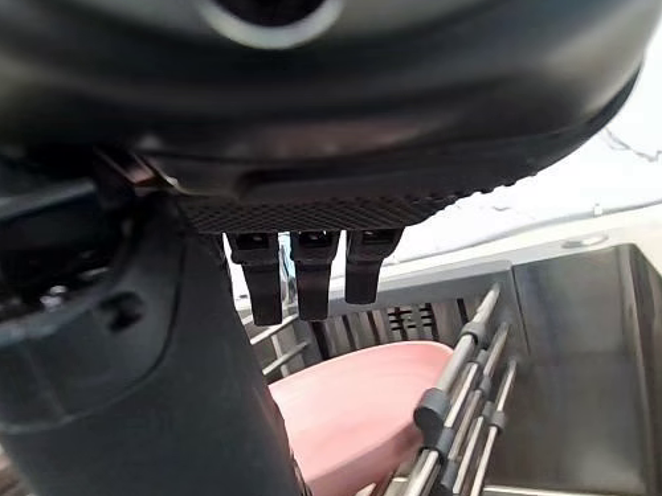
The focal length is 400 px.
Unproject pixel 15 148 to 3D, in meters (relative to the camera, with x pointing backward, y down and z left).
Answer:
(-0.050, -0.013, 0.041)

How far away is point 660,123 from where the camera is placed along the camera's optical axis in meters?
0.38

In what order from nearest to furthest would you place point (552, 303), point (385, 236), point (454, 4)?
point (454, 4)
point (385, 236)
point (552, 303)

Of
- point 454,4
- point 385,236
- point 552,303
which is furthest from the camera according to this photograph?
point 552,303

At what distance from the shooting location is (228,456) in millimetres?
61

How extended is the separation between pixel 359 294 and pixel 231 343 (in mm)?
109

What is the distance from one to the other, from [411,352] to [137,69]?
0.930 ft

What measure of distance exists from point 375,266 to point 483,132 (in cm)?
9.8

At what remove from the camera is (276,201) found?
0.07 m

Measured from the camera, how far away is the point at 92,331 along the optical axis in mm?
46

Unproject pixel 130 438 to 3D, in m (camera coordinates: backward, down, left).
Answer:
(-0.051, 0.026, 0.027)

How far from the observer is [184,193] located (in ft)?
0.21

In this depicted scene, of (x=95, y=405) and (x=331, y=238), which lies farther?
(x=331, y=238)

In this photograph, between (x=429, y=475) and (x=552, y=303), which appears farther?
(x=552, y=303)

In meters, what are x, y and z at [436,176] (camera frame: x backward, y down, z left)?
(-0.064, -0.011, -0.016)

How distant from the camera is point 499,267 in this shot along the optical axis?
1.039ft

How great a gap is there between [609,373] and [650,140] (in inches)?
8.77

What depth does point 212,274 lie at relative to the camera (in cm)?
6.3

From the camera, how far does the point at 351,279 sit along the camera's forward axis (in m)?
0.17

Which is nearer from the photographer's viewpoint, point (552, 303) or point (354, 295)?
point (354, 295)

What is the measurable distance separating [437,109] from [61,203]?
49 mm

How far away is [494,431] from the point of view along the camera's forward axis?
0.789 feet

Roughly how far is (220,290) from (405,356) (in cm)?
25.2
